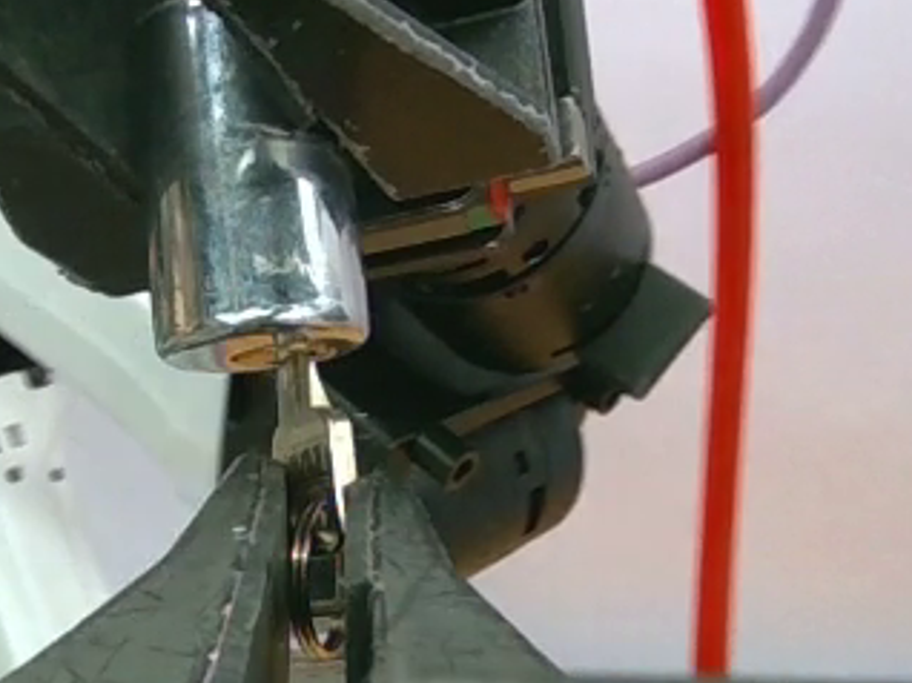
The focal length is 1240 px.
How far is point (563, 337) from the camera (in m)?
0.261
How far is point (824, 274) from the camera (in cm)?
69.7
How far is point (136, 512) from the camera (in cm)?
76.7
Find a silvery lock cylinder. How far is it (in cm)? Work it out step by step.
Position in the image: (256, 251)
Edge pixels: (156, 188), (348, 178)
Span in pixels = sqrt((348 - 156)**2 + (188 - 178)**2) = 192 px
True span ~ 2.0 cm
Distance = focal length * true span / span in pixels = 1240 * 2.0 / 192 = 12.9 cm
